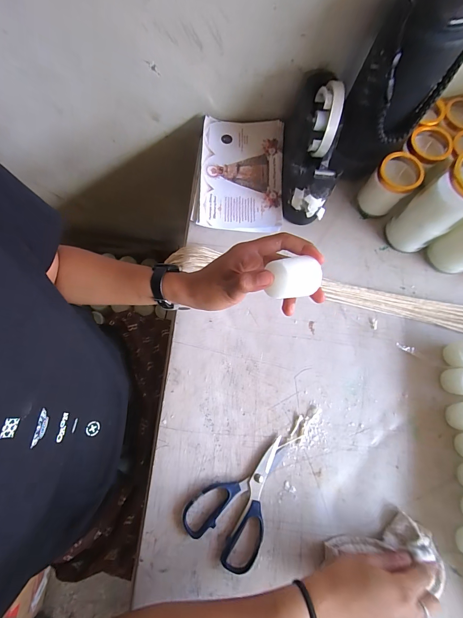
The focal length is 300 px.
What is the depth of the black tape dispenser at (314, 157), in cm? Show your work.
Opposite edges: (319, 69), (304, 224)
Real size ~ 23.5 cm
Size in pixels = sqrt((319 - 304)**2 + (224 - 69)**2) = 156 px
Depth = focal length * real size / size in pixels = 300 * 23.5 / 156 = 45.2 cm
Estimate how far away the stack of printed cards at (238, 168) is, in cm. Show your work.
Opposite edges: (240, 122), (240, 232)
Real size ~ 18.7 cm
Size in pixels = 232 - 122 = 110 px
Depth = focal length * real size / size in pixels = 300 * 18.7 / 110 = 51.0 cm
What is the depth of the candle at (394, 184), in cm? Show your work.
Opposite edges: (416, 158), (361, 213)
Real size ~ 12.0 cm
Size in pixels = sqrt((416 - 361)**2 + (213 - 158)**2) = 78 px
Depth = focal length * real size / size in pixels = 300 * 12.0 / 78 = 46.2 cm
